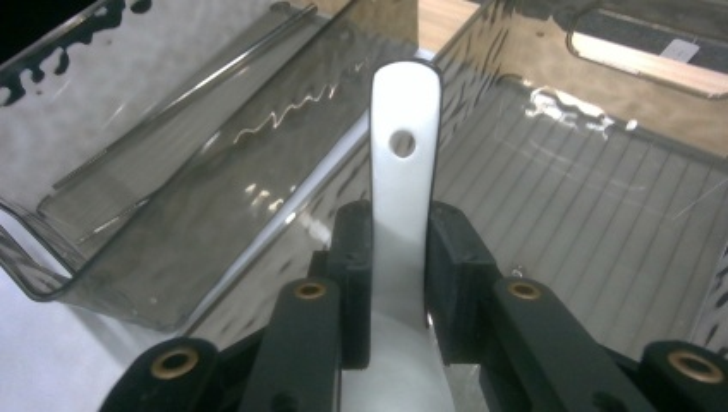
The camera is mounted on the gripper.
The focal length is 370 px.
Prompt: Could you tell me how far apart the white spatula near [400, 213] and pixel [222, 55] really are? I need it in cm. Digits only.
Response: 28.9

Prompt: Checking: how far is pixel [35, 387] from pixel [88, 71]? I need it in cm. Digits only.
Response: 18.9

Prompt: Determine the distance from pixel [493, 153] to pixel [309, 52]. I need it in cm. Digits only.
Response: 12.3

